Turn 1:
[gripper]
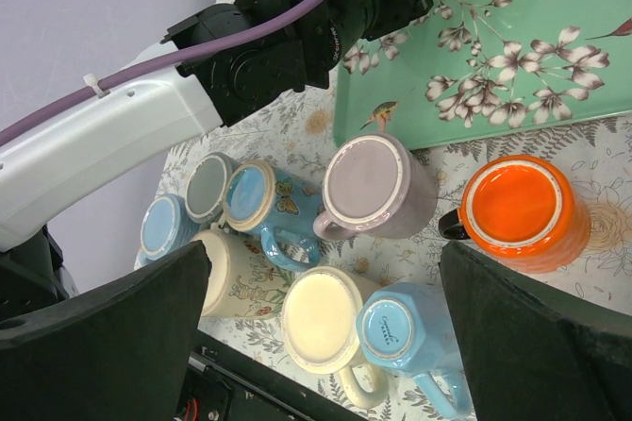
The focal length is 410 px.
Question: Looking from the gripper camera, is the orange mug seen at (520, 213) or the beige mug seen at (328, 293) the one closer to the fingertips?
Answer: The orange mug

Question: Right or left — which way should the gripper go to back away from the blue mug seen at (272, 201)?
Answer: Right

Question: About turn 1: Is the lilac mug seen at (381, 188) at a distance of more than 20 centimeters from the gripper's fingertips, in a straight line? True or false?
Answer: True

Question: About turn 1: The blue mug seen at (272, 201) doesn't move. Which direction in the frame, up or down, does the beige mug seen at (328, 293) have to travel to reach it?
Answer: Up

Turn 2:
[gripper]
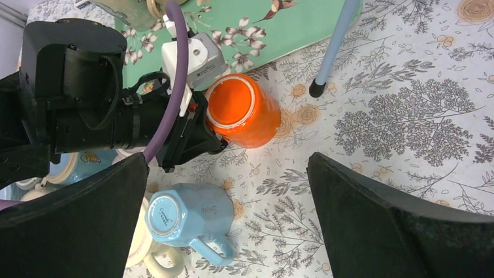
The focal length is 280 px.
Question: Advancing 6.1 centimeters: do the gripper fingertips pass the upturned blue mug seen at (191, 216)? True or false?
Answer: True

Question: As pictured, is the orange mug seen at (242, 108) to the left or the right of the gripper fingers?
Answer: Right

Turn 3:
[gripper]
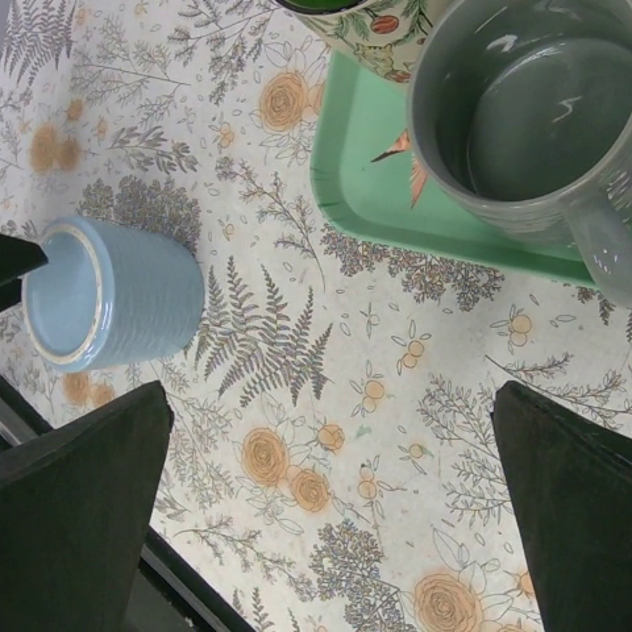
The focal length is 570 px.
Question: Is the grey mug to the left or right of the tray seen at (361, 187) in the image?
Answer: Right

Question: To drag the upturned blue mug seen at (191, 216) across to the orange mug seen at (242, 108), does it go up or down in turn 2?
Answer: Up

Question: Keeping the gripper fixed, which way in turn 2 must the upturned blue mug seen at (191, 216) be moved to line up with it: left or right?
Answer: Right

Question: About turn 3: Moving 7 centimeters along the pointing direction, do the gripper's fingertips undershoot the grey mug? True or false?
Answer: True

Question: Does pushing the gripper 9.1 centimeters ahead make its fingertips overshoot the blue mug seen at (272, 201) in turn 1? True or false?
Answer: False

